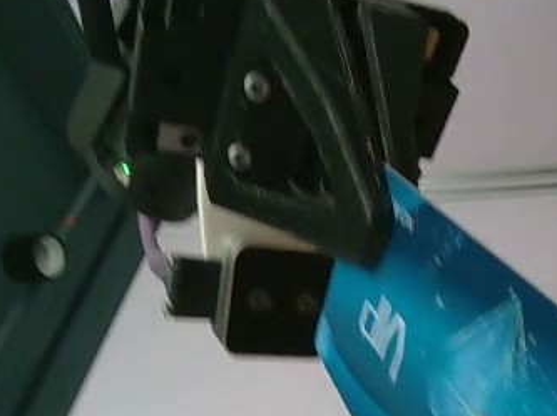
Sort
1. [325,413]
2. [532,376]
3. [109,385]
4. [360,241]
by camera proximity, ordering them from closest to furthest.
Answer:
[532,376] → [360,241] → [325,413] → [109,385]

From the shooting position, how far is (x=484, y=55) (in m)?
0.799

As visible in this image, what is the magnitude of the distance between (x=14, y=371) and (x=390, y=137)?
3.691 m

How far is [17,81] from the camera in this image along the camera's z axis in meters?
3.707

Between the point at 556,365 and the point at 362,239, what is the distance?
0.059 meters

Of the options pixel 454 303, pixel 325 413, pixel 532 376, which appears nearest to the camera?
pixel 532 376

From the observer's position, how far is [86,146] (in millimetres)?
311

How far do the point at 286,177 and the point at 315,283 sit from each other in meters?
0.058

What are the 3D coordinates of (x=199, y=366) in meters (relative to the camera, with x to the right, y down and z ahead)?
(-0.099, 0.201, 0.816)

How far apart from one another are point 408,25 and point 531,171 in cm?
76.7

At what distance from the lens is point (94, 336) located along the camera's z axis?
3.681 metres

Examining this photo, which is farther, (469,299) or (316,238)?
(316,238)

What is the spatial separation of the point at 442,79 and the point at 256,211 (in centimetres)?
8.5

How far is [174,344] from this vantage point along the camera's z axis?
0.857m

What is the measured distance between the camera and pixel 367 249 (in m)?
0.142

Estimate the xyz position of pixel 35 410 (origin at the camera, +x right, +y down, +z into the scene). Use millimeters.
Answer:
(-1280, 1069, 3404)

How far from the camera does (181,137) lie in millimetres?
218

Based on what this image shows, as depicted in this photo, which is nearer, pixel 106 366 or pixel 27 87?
pixel 106 366

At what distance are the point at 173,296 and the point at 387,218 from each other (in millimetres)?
121

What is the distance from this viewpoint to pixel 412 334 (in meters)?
0.125

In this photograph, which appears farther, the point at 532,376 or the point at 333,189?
the point at 333,189

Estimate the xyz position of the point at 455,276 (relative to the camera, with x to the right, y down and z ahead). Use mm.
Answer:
(32, 13, 117)

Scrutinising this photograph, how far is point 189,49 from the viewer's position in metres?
0.196
